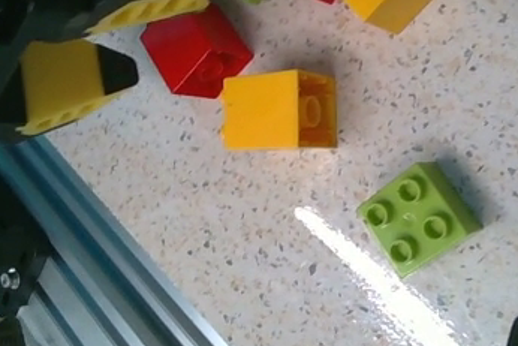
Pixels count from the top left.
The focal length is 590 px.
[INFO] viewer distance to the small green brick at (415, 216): 216 millimetres.
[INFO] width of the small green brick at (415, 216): 34 millimetres.
